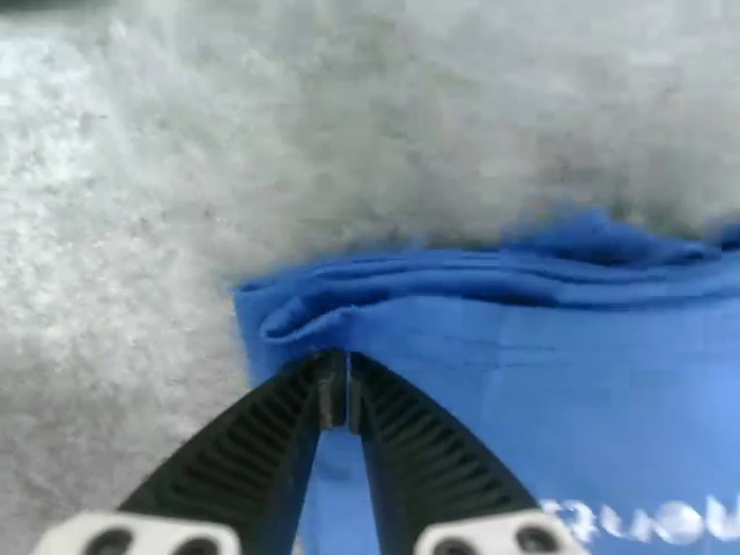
Distance from camera: which is greater, the point at (369, 364) or the point at (347, 537)? Tell me briefly.

The point at (347, 537) is more distant.

depth from camera for the point at (376, 90)
A rough figure will do. Tell me briefly.

About 126 millimetres.

Compute the depth of the point at (723, 272) in camera coordinates. A rough figure will do. Tell me briefly.

It's 132 millimetres away.

What's the distance to the point at (717, 318) from the camera position? A rough figure will do. Tell me briefly.

132 millimetres, roughly.

